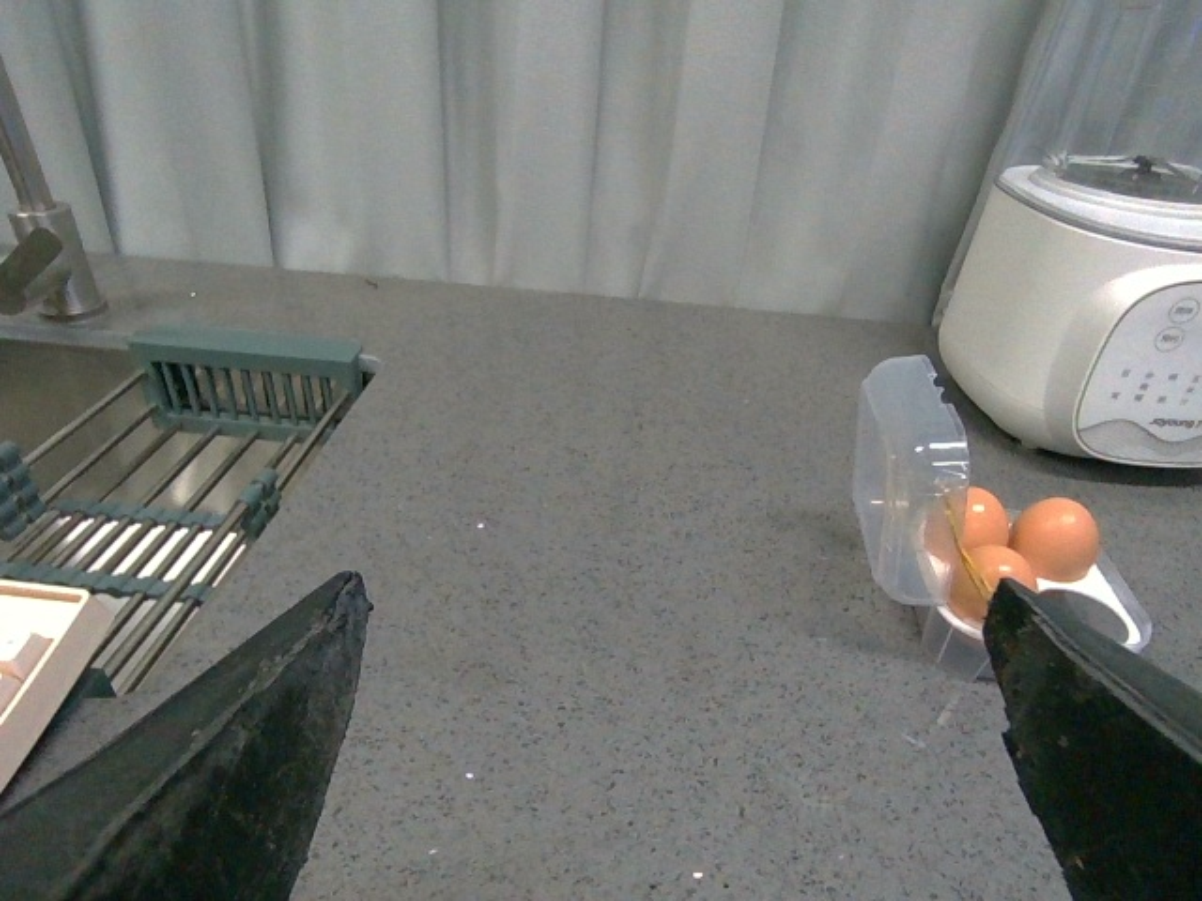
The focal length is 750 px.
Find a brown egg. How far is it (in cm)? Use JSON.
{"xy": [1054, 534], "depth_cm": 38.1}
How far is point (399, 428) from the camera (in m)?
0.53
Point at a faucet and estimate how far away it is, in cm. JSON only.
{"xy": [47, 271], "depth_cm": 61.5}
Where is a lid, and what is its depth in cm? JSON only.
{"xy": [911, 445], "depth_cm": 31.3}
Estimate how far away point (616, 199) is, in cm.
70.7
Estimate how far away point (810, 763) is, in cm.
32.1
